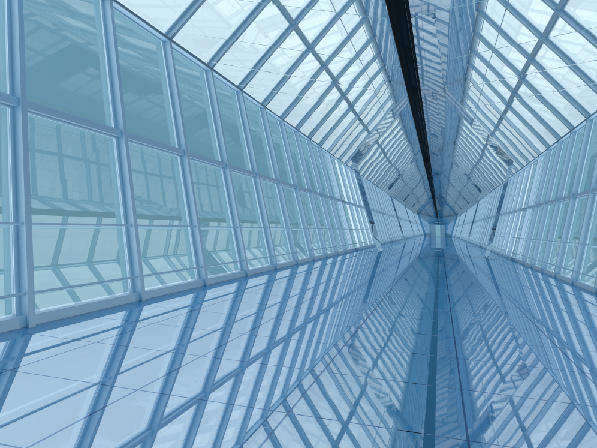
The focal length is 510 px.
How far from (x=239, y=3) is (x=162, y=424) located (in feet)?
17.0

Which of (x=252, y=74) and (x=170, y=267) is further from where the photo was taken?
(x=170, y=267)

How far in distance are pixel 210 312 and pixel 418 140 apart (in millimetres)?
9942

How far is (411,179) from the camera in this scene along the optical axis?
94.7ft

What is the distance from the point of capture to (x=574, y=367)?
4.95 metres

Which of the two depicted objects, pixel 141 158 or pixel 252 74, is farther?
pixel 141 158

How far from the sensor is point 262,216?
520 inches

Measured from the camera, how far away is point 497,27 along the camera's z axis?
6.49 m

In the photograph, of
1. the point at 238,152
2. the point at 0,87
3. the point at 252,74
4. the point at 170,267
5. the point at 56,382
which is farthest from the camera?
the point at 0,87

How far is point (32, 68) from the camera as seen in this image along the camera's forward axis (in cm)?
4686

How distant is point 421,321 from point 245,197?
80.7 feet

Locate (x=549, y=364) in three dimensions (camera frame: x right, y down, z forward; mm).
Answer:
(2198, 1166, 5015)

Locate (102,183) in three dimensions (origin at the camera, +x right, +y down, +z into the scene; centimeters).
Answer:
(-1580, -317, 4175)

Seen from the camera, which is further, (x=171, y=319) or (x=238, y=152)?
(x=238, y=152)

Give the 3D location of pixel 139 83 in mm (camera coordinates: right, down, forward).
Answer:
(-13586, -11615, 41910)

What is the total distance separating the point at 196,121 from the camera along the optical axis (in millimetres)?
36742

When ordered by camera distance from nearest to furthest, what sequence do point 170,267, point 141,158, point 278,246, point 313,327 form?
point 313,327
point 278,246
point 170,267
point 141,158

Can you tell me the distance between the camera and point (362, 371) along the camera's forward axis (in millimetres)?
4464

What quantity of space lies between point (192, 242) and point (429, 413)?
6287 mm

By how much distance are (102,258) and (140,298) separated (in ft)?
118

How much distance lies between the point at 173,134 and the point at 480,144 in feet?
86.4

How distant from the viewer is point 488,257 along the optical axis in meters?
23.7

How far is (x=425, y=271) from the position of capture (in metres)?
14.9
